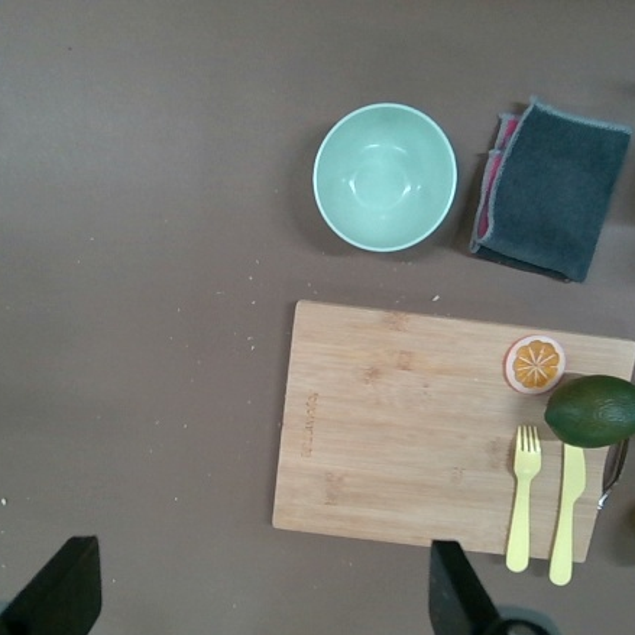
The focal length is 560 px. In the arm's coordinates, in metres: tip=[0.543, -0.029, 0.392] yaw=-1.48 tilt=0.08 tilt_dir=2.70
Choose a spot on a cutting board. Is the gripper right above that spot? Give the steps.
Cutting board: at (405, 412)
Spot straight below the gripper: (308, 338)
Offset right in the picture ≈ 0.095 m
Offset up in the picture ≈ -0.075 m
Picture right, in the arm's axes = (cos(yaw), sin(yaw)) = (cos(-1.48), sin(-1.48)) = (0.091, -0.996)
Picture up, in the arm's axes = (-sin(yaw), cos(yaw)) = (0.996, 0.091)
Move = offset right × picture right + offset up × picture up = 0.095 × (0.091, -0.996) + (-0.075) × (0.996, 0.091) = (-0.066, -0.101) m
Target = tip + move = (0.543, -0.029) + (-0.066, -0.101) = (0.477, -0.130) m
Length of the move = √((-0.066)² + (-0.101)²) = 0.121 m
Lined up (within 0.02 m)? 0.121 ≥ 0.02, so no
